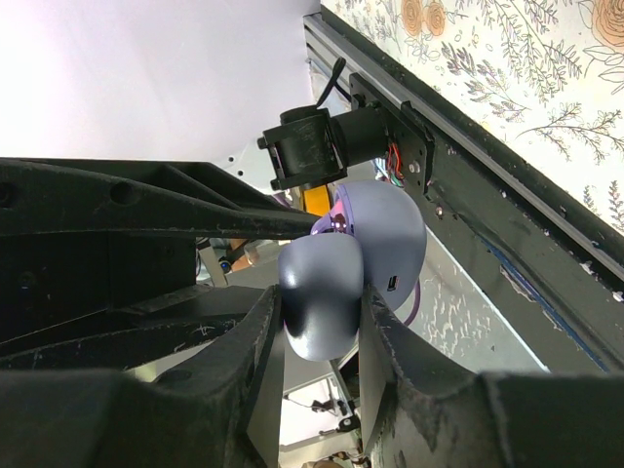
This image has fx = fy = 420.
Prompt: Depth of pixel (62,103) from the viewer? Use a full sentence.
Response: Along the camera's viewing axis, pixel (62,103) is 66.0 centimeters out.

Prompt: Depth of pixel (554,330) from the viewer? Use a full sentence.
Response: Along the camera's viewing axis, pixel (554,330) is 32.8 centimeters out.

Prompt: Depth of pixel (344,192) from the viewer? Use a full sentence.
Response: Along the camera's viewing axis, pixel (344,192) is 13.5 centimeters out.

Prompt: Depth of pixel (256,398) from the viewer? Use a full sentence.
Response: Along the camera's viewing axis, pixel (256,398) is 7.2 centimeters out.

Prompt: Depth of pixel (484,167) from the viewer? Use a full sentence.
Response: Along the camera's viewing axis, pixel (484,167) is 35.9 centimeters out.

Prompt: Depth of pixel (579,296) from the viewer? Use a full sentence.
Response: Along the camera's viewing axis, pixel (579,296) is 29.3 centimeters out.

